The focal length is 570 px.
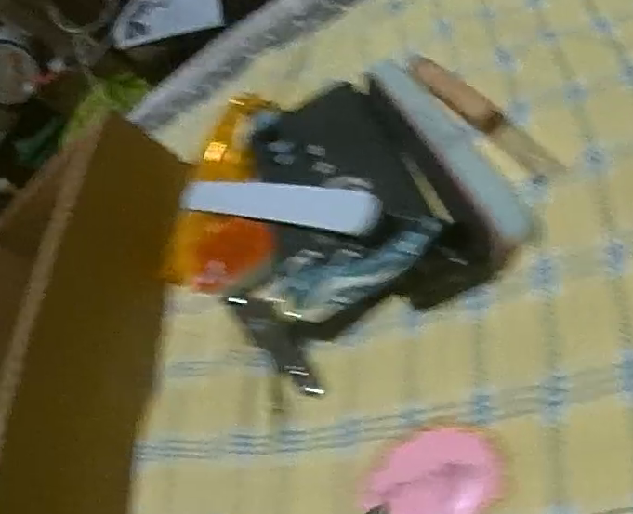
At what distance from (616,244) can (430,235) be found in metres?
0.08

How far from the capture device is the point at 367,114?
30.7 centimetres

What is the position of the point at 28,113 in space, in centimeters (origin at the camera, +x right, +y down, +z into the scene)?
(-89.6, -50.0, 163.7)

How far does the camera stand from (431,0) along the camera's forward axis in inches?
13.73

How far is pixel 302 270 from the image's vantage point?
267mm

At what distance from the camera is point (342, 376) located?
241mm

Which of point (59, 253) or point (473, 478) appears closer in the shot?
point (473, 478)

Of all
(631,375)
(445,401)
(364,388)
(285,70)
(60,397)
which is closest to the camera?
(631,375)

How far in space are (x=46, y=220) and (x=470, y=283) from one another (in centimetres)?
39.6

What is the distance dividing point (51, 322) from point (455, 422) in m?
0.22

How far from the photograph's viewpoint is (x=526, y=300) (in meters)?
0.20

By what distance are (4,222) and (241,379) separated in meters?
0.33

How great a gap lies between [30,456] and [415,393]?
0.622ft

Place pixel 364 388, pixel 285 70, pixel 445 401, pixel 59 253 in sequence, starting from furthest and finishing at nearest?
1. pixel 285 70
2. pixel 59 253
3. pixel 364 388
4. pixel 445 401

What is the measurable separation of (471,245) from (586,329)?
55 millimetres

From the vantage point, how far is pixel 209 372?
11.72 inches

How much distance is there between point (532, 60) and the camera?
268 mm

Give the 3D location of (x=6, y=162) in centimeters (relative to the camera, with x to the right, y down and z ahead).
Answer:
(-80.5, -28.9, 135.1)

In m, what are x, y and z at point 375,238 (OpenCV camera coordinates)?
(0.026, -0.009, 0.255)

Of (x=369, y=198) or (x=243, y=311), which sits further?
(x=243, y=311)

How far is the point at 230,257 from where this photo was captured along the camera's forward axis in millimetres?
311

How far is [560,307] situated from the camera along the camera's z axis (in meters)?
0.19
